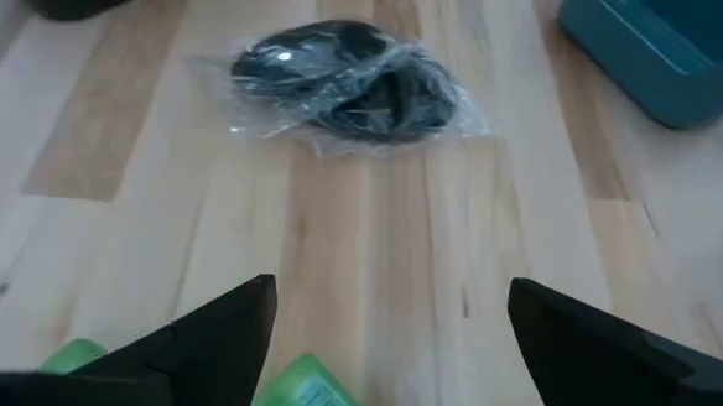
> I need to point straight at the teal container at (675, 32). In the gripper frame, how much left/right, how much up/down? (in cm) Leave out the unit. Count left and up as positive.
(-24.4, 8.8)
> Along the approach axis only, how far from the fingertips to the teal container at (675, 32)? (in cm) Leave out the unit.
25.6
